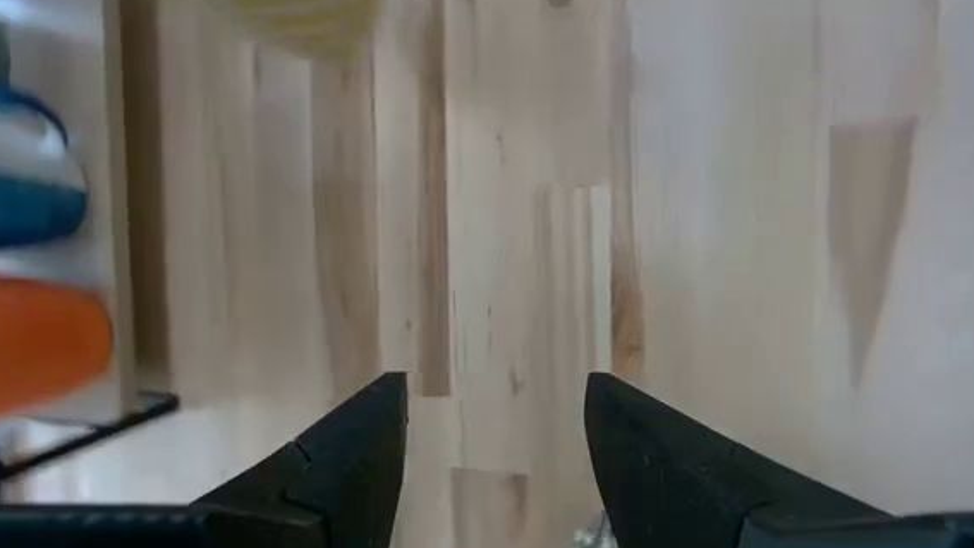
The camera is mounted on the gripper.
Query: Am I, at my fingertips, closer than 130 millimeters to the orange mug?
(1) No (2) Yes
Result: (1) No
